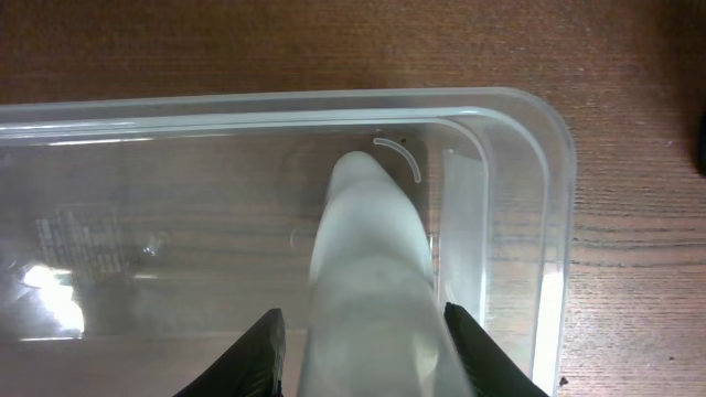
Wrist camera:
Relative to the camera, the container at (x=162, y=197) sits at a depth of 18.6 cm.
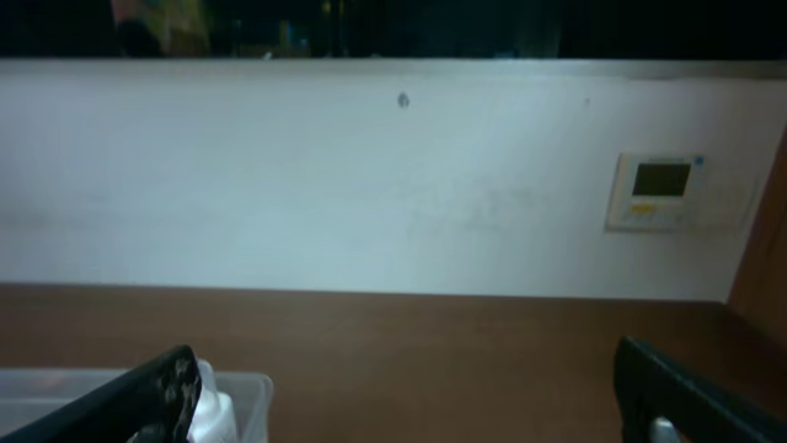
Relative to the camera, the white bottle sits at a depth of 31.2 cm.
